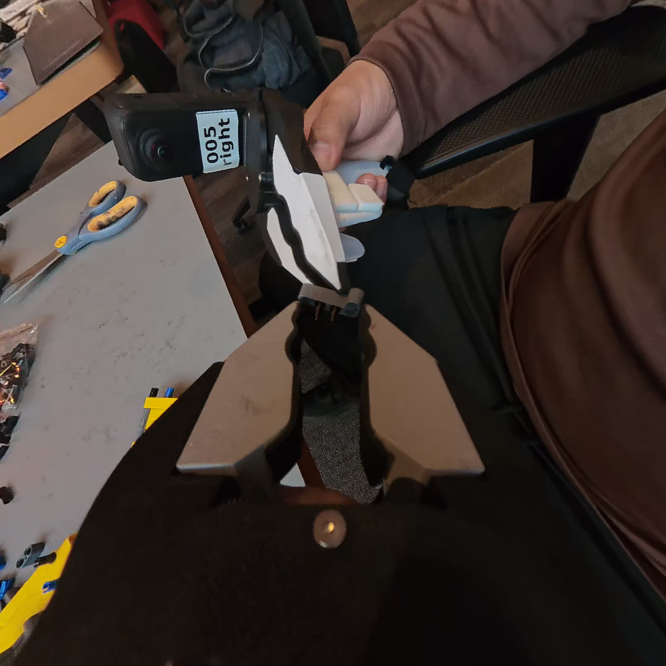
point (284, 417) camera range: 7.5 cm
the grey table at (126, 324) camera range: 27.4 cm
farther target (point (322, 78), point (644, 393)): point (322, 78)
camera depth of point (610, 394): 16.4 cm
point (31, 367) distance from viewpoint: 28.8 cm
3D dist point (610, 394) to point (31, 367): 48.9 cm
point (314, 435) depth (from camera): 86.1 cm
